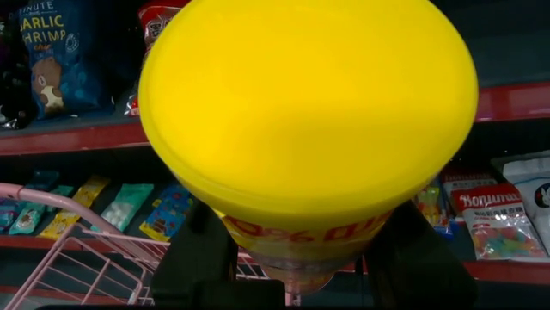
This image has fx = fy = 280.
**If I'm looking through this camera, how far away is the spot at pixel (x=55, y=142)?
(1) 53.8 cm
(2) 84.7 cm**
1

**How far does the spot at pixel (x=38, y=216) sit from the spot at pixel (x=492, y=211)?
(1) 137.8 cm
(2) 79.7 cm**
1

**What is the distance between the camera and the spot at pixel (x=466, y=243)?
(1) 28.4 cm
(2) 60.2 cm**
2

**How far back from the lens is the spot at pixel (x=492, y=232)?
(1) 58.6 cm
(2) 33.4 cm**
1

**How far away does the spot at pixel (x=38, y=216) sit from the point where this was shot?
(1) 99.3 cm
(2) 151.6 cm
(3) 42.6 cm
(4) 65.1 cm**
1

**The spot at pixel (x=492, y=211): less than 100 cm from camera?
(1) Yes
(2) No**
1

